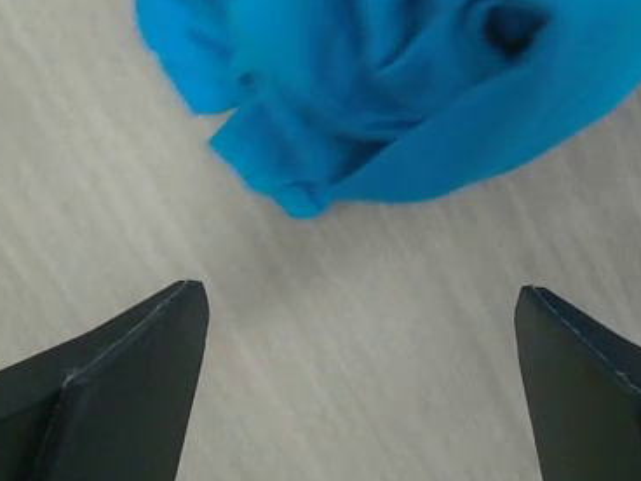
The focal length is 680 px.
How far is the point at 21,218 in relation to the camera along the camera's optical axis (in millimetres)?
259

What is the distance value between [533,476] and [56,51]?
0.25 meters

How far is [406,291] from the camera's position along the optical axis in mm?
261

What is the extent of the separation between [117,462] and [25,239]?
0.18m

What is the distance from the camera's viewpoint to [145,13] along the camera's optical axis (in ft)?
0.74

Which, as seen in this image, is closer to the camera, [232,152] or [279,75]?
[279,75]

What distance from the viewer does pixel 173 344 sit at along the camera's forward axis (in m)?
0.13

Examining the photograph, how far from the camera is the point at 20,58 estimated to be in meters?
0.24

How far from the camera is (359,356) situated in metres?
0.27

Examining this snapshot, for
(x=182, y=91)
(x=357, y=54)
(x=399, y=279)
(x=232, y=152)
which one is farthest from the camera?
(x=399, y=279)

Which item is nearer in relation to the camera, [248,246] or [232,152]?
[232,152]

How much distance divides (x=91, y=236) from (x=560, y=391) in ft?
0.64

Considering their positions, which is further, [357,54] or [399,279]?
[399,279]

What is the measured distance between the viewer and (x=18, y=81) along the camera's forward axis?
0.803ft

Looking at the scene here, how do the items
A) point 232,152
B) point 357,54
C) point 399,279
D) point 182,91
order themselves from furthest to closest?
1. point 399,279
2. point 182,91
3. point 232,152
4. point 357,54

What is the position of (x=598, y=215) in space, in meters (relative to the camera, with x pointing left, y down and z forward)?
(-0.105, -0.009, 0.249)

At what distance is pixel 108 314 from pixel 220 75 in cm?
10.3

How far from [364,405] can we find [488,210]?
0.09 metres

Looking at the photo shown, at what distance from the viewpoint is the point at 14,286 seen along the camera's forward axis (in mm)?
266

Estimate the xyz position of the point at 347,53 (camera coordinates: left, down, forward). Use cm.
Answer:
(-0.6, -4.2, 15.2)

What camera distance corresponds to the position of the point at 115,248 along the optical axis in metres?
0.26

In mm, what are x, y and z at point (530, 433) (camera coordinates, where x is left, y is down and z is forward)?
(-86, 79, 275)

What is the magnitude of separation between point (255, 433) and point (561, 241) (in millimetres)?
143
